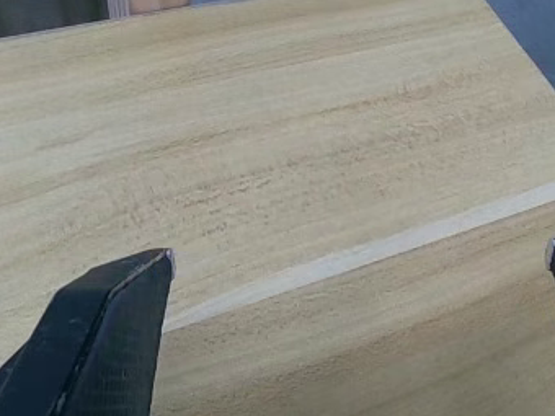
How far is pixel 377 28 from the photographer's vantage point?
0.193 metres

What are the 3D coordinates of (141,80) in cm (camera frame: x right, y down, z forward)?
(-3.6, -3.4, 17.1)

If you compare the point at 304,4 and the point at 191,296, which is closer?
the point at 191,296

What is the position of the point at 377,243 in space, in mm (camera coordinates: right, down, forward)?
(24, 8, 150)

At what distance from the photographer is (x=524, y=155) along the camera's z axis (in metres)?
0.170

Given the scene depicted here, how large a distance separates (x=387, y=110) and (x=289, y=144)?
3.1 cm

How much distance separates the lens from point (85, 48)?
17.6 centimetres

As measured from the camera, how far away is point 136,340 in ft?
0.285

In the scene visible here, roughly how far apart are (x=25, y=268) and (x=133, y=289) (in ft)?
0.204

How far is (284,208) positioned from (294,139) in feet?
0.072

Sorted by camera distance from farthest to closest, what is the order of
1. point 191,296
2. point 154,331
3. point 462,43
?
point 462,43 > point 191,296 > point 154,331

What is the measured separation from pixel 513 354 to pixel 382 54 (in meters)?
0.094

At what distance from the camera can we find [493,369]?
5.29 inches

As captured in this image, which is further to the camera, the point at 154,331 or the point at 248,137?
the point at 248,137

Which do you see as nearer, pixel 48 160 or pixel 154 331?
pixel 154 331

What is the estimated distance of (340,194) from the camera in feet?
0.512

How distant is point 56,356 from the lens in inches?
2.75

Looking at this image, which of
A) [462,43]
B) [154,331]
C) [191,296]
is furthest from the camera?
[462,43]

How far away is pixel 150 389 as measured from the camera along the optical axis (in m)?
0.095

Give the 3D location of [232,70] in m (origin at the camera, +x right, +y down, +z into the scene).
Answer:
(-0.012, -0.038, 0.177)

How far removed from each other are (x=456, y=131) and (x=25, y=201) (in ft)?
0.364

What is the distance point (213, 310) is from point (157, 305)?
0.125 ft

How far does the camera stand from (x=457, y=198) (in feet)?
0.526
